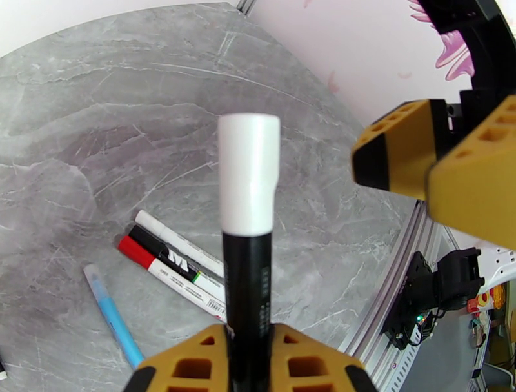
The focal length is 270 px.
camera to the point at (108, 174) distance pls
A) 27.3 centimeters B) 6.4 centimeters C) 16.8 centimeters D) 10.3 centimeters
A) 27.3 centimeters
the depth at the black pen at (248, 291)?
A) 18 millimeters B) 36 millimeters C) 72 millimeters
C) 72 millimeters
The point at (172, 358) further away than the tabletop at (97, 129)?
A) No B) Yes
A) No
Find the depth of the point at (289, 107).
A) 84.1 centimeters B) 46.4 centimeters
B) 46.4 centimeters
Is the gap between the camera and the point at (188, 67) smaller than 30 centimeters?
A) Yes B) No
B) No
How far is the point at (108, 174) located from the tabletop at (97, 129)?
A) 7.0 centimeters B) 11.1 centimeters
A) 7.0 centimeters
